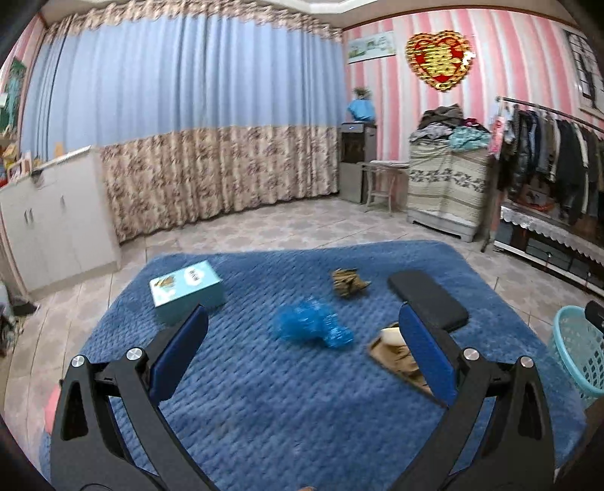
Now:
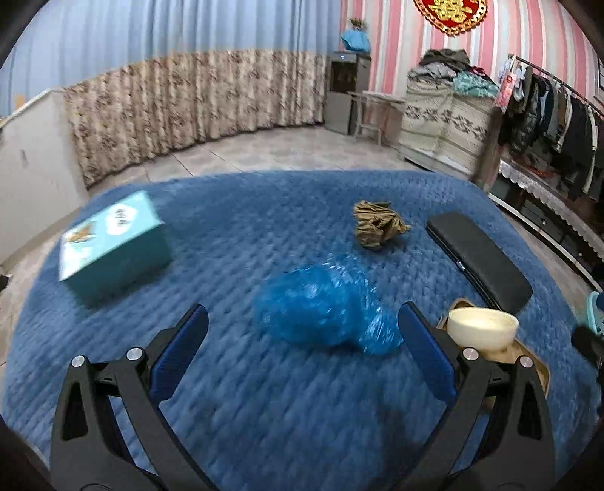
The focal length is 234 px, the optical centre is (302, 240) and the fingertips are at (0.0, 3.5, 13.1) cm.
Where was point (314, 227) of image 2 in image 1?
[310, 286]
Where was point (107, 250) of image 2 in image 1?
[186, 293]
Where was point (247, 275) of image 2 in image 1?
[270, 311]
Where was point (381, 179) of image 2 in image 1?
[360, 252]
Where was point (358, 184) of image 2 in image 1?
[342, 257]
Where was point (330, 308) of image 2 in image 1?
[307, 320]
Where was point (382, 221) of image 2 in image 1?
[347, 280]
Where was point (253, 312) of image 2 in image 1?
[272, 328]
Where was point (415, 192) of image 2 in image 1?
[384, 258]
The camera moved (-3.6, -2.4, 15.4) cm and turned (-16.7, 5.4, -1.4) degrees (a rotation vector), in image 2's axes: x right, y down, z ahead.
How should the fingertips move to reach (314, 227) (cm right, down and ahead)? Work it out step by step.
Same point in image 1: (310, 286)
Lens distortion: small
Without the rotation = (310, 286) rotated by (16.7, -5.4, 1.4) degrees = (288, 217)
Parallax in x = 288 - 314 = -26 px
Pixels from centre = 288 - 302 = -14 px
Depth = (focal length * move right - pixels from centre * move ahead) / parallax = (234 * (-3.6) - (-14) * 15.4) / (-26) = (-842.4 - (-215.6)) / (-26) = -626.8 / (-26) = 24.1 cm
Right of the camera = (x - centre x) * depth / focal length = (314 - 302) * 24.1 / 234 = 1.2 cm
Down from the camera = (y - centre y) * depth / focal length = (227 - 240) * 24.1 / 234 = -1.3 cm
Offset = (right, down, depth) - fingertips = (1.2, -1.3, 24.1) - (0.0, 3.5, 13.1) = (1.2, -4.8, 11.0) cm
Between the fingers? no
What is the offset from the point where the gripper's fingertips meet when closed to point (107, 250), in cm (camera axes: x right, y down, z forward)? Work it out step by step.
Same point in image 1: (186, 293)
Lens distortion: too large to triangulate
Depth by eye ≈ 13.7 cm
Right of the camera ≈ -15.5 cm
Down from the camera ≈ 0.8 cm
Offset = (right, down, depth) - fingertips = (-15.5, 0.8, 13.7) - (0.0, 3.5, 13.1) = (-15.5, -2.7, 0.6) cm
Between the fingers? no
